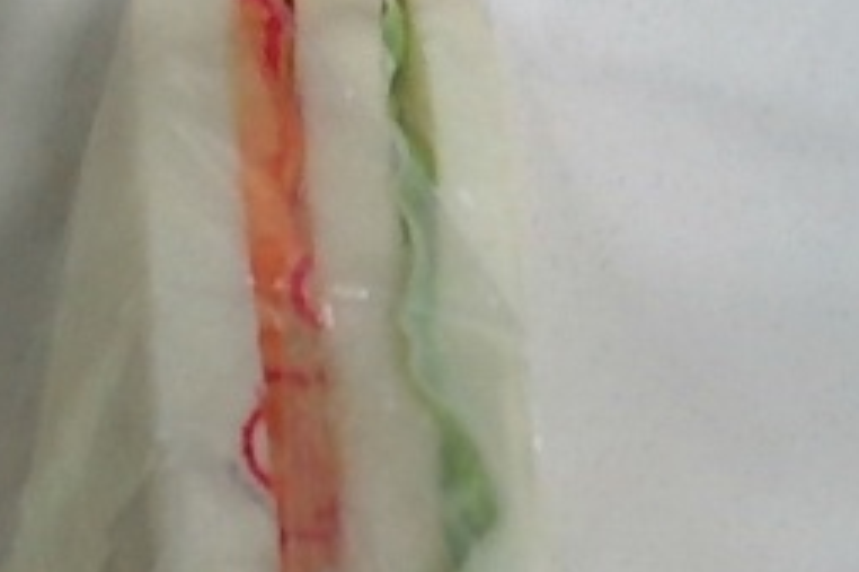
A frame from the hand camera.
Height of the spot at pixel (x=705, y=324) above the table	0 mm
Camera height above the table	197 mm
